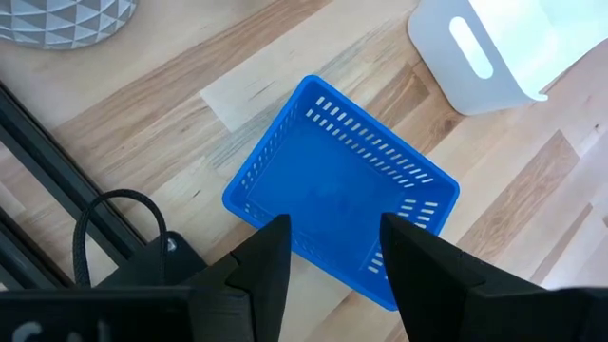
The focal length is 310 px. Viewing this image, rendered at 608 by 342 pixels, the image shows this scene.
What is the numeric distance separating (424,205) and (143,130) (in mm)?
240

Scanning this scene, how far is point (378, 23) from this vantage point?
0.305m

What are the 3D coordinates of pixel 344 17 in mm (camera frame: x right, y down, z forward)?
(36, -151, 296)

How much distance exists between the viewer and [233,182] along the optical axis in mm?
202

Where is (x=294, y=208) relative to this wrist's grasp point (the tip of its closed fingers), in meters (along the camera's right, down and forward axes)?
(-0.021, 0.011, 0.158)

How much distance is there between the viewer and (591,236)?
35.8 cm

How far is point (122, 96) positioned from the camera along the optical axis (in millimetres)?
240

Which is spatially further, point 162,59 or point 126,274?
point 162,59

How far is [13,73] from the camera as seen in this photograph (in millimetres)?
223

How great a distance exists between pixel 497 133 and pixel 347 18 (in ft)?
0.666

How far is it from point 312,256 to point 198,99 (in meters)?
0.158

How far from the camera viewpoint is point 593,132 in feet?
1.219

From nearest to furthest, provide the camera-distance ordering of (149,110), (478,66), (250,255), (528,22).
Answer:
(250,255)
(149,110)
(478,66)
(528,22)

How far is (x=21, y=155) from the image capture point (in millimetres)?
206

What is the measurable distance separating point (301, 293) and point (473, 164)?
220mm

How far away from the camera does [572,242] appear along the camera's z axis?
349 mm

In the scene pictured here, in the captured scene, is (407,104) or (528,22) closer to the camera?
(407,104)

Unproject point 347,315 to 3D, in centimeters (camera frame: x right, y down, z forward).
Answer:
(3.6, 12.7, 27.4)

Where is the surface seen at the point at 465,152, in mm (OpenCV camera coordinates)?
(165, -23, 320)

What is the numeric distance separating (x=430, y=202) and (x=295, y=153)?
0.123 metres

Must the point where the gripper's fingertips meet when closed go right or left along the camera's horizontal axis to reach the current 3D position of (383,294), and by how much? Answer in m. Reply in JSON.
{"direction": "right", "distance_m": 0.048}

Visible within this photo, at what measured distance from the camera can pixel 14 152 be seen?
0.205 m

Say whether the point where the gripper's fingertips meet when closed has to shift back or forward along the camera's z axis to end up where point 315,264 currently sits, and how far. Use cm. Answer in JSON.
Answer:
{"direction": "forward", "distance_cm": 10.1}

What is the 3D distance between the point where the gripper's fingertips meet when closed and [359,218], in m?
0.179

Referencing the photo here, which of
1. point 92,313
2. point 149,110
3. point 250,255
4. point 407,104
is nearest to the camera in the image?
point 92,313

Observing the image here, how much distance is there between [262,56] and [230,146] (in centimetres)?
8.6

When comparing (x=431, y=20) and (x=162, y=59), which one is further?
(x=431, y=20)
